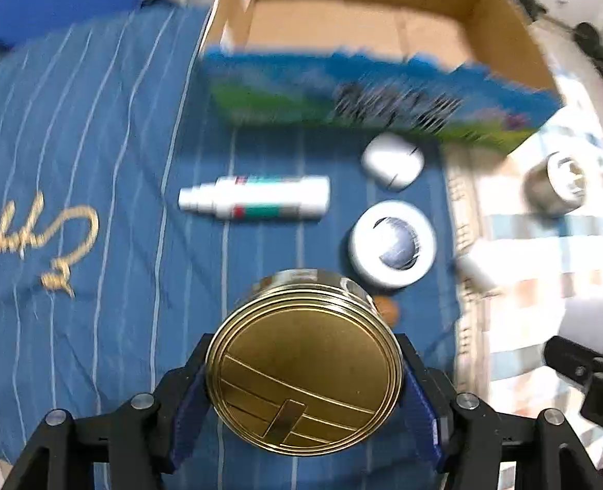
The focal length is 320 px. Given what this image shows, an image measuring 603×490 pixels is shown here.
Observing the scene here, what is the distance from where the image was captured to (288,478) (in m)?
0.234

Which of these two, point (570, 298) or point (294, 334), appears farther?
point (570, 298)

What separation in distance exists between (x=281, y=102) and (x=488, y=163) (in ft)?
0.783

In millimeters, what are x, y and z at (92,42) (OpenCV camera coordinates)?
(-324, -318, 337)

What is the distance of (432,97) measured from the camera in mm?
237

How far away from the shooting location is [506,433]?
0.198 feet

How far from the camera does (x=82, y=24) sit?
0.348 m

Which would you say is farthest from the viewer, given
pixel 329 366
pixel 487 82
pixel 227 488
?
pixel 227 488

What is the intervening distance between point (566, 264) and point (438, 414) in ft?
1.174

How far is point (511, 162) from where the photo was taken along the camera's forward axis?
0.311m

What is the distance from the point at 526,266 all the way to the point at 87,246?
476mm

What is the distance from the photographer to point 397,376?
0.306 ft

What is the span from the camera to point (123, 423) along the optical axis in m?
0.061

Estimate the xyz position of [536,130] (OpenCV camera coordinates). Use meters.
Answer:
(0.249, -0.124, 0.252)

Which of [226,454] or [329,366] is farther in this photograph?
[226,454]

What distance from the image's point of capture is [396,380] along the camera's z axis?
9.3cm

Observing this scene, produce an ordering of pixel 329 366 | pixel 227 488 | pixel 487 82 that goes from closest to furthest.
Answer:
pixel 329 366
pixel 487 82
pixel 227 488

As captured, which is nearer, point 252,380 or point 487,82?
point 252,380

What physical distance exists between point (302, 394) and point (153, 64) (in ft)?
1.374

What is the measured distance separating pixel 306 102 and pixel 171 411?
0.259 meters

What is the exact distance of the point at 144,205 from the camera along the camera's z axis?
29.3 cm

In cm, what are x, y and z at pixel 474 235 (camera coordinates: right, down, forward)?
(17.8, -1.1, 29.2)

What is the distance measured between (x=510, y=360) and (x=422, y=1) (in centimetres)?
48.4
